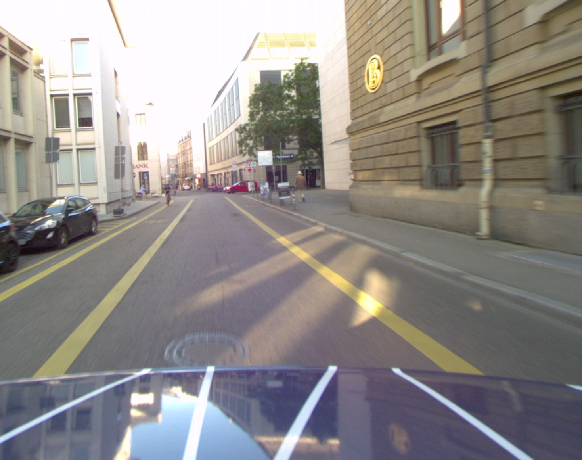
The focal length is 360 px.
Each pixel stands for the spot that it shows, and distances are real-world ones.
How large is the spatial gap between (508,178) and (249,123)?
34.7m

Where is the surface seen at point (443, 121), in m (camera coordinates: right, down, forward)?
(3.51, -2.67, 9.50)

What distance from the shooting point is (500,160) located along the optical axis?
7927mm

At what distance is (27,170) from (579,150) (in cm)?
1926

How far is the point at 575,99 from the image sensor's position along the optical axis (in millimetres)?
6655

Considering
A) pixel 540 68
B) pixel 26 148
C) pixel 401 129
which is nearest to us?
pixel 540 68

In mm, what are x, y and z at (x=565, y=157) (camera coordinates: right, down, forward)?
(4370, -1268, 7021)

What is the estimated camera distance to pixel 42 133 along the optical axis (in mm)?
16980

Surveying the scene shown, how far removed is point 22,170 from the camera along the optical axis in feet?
48.6

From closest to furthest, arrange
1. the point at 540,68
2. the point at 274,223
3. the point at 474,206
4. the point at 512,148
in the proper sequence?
the point at 540,68
the point at 512,148
the point at 474,206
the point at 274,223

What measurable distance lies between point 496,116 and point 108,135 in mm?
19896

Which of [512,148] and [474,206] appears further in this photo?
[474,206]

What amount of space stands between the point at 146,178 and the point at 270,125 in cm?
1882

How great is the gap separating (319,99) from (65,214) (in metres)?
35.1

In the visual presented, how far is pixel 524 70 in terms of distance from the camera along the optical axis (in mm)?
6993

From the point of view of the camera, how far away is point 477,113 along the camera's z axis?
27.1ft

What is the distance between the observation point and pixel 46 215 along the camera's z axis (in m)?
9.21

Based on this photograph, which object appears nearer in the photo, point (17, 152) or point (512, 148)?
point (512, 148)

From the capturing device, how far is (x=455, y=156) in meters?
9.58

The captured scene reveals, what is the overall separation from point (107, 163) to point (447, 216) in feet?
58.3

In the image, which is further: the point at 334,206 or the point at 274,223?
the point at 334,206

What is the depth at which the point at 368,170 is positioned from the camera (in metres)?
13.4

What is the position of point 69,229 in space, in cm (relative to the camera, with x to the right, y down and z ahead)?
(-634, 5, 929)
